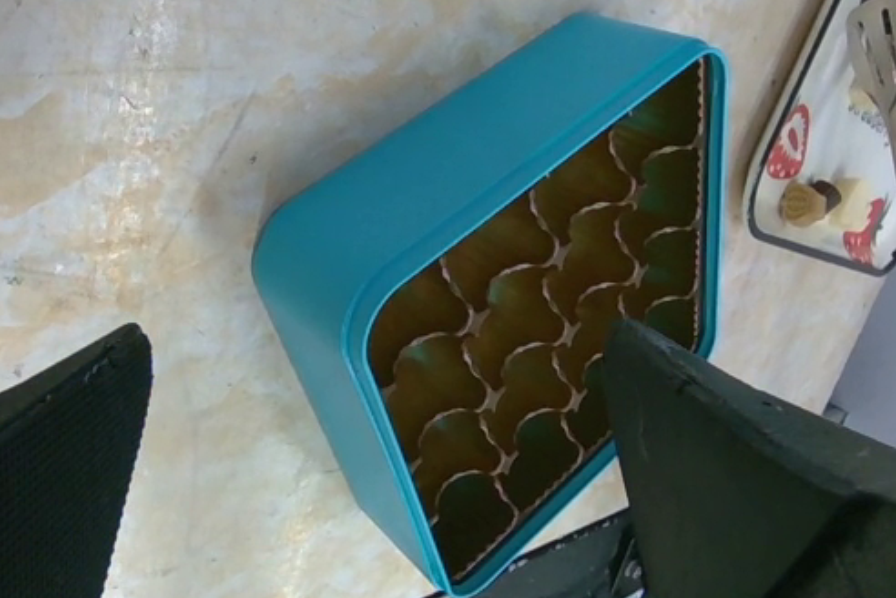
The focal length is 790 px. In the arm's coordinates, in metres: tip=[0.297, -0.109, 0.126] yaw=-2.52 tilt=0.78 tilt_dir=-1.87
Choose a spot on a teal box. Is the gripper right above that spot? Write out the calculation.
Teal box: pixel (412, 194)
Where the gripper would land: (139, 178)
Error right in the picture ≈ 0.073 m
Error up in the picture ≈ -0.011 m
Picture right, in the arm's axes = (cos(yaw), sin(yaw)) = (cos(-2.52), sin(-2.52)) = (-0.813, -0.582)
Picture up, in the arm's axes = (-sin(yaw), cos(yaw)) = (0.582, -0.813)
Move = error right × picture right + error up × picture up = 0.073 × (-0.813, -0.582) + (-0.011) × (0.582, -0.813) = (-0.066, -0.034) m
Target = tip + move = (0.297, -0.109) + (-0.066, -0.034) = (0.231, -0.143) m
Length of the move = √((-0.066)² + (-0.034)²) = 0.074 m
Lined up (within 0.02 m)? 0.074 ≥ 0.02, so no
